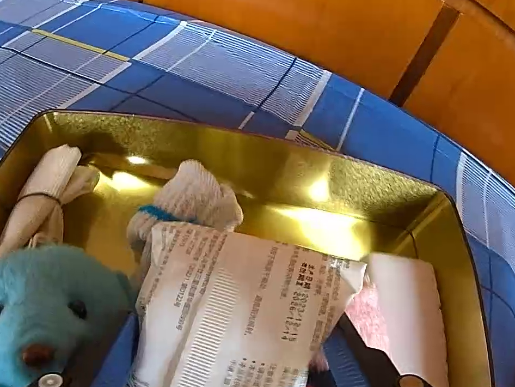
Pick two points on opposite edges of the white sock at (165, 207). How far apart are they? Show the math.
Real size ~ 4.6 cm
Edges: (130, 218), (231, 188)
Size in pixels = sqrt((231 - 130)**2 + (218 - 188)**2) = 105 px
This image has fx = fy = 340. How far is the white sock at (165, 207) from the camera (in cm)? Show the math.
Distance = focal length * real size / size in pixels = 340 * 4.6 / 105 = 14.9 cm
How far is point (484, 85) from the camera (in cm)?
25.8
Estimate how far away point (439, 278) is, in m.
0.18
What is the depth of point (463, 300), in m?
0.16
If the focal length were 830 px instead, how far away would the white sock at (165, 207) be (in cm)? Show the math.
Distance = focal length * real size / size in pixels = 830 * 4.6 / 105 = 36.4 cm
